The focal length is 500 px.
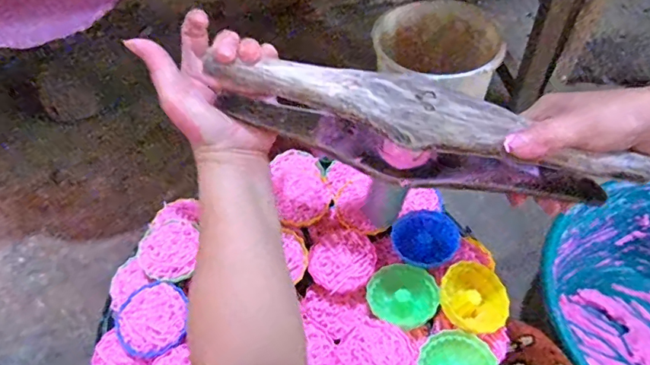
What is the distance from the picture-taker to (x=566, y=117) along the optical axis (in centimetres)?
33.4

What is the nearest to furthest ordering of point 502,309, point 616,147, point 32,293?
1. point 616,147
2. point 502,309
3. point 32,293

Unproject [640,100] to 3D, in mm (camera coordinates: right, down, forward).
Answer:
(210, -54, 331)

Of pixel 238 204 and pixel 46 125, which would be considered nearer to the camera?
pixel 238 204

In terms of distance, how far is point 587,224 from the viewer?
0.835m

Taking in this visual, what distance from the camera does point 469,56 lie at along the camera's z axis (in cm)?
100.4

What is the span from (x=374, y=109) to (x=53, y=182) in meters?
0.964

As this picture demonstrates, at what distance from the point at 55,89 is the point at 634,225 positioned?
47.52 inches

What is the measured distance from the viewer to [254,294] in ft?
1.077

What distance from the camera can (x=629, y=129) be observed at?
0.324m

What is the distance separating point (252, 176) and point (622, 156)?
261 millimetres

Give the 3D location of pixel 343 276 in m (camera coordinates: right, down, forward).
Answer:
(0.016, 0.082, 0.439)

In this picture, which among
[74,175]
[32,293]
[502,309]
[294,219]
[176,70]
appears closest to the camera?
[176,70]

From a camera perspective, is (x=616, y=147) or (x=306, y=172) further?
(x=306, y=172)

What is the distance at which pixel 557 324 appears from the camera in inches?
25.94

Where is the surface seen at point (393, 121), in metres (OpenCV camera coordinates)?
(0.047, -0.041, 0.341)

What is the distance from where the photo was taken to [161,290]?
1.430 feet

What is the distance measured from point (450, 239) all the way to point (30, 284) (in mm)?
815

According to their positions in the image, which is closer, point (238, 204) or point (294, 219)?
point (238, 204)

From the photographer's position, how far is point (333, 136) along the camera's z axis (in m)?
0.389

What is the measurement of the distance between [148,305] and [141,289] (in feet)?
0.056

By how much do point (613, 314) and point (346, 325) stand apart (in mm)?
596

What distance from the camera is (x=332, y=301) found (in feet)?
1.479
